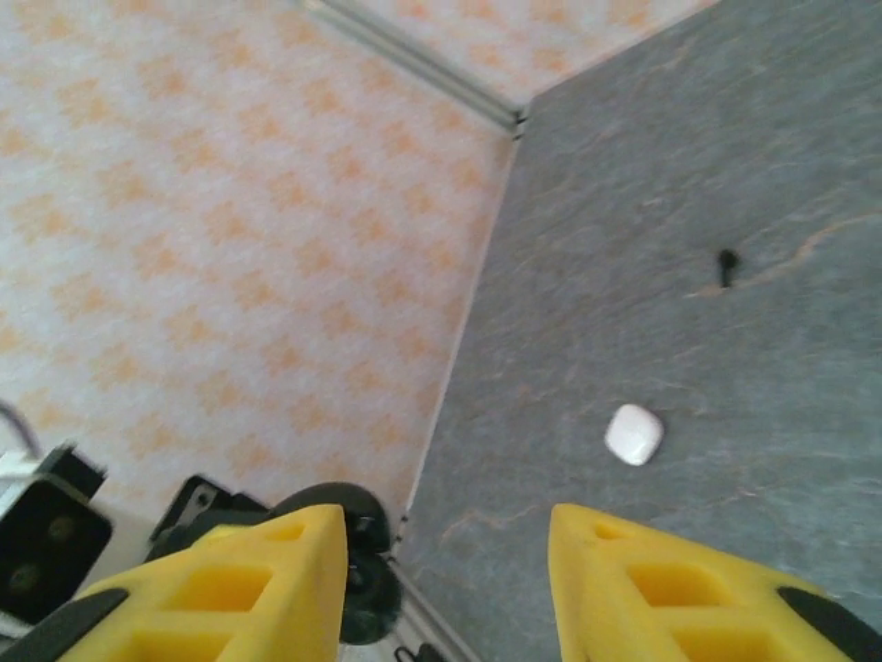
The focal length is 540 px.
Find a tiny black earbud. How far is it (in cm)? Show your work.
Location: (726, 262)
Edge pixels: (729, 248), (729, 287)
Size in pixels = 287 - 248 = 39 px
True size ≈ 3.1 cm
Distance = focal length · true size / size in pixels = 540 · 3.1 / 39 = 42.9 cm
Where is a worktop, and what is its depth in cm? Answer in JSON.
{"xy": [772, 138], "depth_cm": 44.0}
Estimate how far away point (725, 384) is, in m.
0.411
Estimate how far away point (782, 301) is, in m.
0.392
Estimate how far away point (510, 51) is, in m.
0.743
